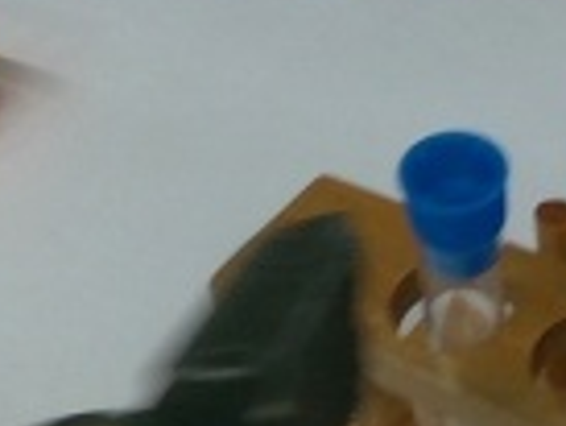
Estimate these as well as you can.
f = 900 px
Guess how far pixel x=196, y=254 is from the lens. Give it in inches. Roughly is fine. 12 in
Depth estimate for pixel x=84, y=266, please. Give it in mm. 325 mm
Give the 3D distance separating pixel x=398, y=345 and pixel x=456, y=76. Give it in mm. 216 mm
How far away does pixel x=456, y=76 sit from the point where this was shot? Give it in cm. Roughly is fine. 35 cm
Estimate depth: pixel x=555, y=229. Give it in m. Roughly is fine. 0.18 m
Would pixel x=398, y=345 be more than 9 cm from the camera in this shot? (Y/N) Y
